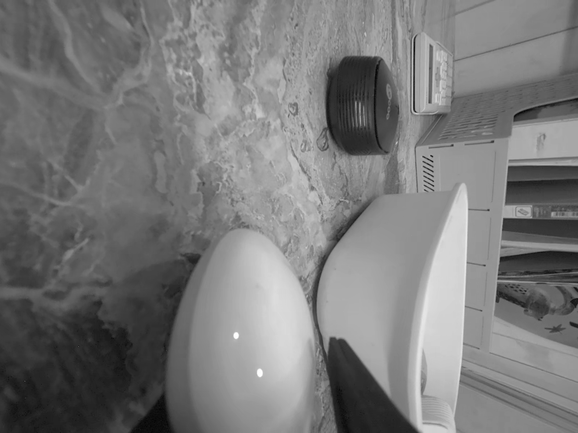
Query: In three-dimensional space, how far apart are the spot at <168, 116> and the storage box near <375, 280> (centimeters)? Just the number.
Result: 12.4
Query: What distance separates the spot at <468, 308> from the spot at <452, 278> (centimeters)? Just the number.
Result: 19.0
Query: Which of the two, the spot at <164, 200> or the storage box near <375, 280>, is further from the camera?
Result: storage box near <375, 280>
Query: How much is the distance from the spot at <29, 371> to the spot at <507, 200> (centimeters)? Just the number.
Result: 43.7
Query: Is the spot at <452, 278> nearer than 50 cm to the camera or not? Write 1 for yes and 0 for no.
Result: 1
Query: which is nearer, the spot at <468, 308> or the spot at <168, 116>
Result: spot at <168, 116>
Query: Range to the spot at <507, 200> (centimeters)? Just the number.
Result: 32.3
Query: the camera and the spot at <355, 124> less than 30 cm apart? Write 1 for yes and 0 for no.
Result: 1
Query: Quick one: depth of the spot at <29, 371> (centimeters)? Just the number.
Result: 6.1
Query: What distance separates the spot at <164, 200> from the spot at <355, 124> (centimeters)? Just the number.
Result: 12.2
